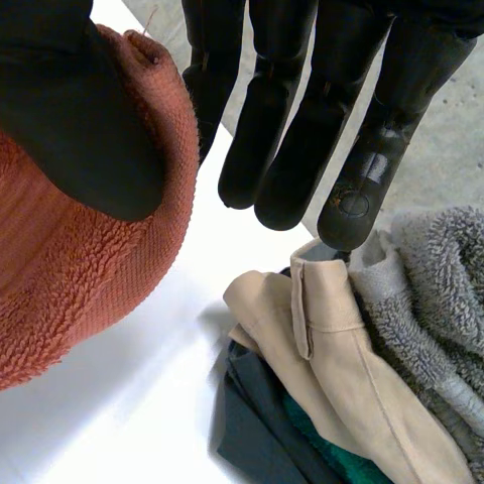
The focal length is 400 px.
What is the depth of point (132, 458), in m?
0.20
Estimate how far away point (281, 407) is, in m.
0.25
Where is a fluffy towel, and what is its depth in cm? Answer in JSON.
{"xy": [455, 310], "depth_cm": 18.1}
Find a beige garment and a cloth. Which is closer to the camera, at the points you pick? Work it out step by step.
Beige garment: pixel (361, 407), depth ≈ 20.4 cm
Cloth: pixel (262, 444), depth ≈ 23.8 cm
Compare the depths: 20.4 < 23.8
Closer: beige garment
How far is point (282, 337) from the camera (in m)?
0.24
